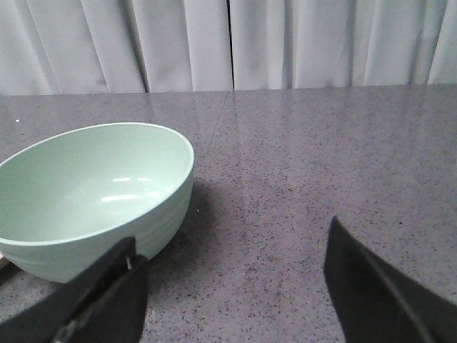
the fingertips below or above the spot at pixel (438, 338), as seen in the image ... above
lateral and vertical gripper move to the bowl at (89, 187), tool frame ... 16.5 centimeters left, 10.1 centimeters down
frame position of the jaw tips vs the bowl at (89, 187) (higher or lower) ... lower
